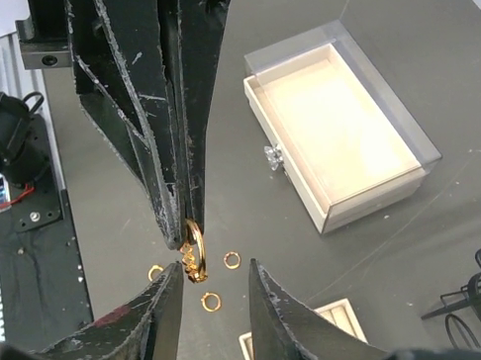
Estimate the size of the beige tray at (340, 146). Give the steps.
True span ≈ 23.6 cm
Edge pixels: (292, 58), (376, 209)
Span in pixels = √((376 − 292)² + (209 − 58)²) = 173 px
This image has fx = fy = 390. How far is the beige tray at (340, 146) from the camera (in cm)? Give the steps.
Depth = focal length × true span ÷ span in pixels = 390 × 23.6 ÷ 173 = 53.2 cm
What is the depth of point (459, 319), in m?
0.446
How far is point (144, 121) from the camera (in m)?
0.123
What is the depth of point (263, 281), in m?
0.121
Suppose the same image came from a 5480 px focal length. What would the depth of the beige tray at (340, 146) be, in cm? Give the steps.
Depth = focal length × true span ÷ span in pixels = 5480 × 23.6 ÷ 173 = 747.6 cm
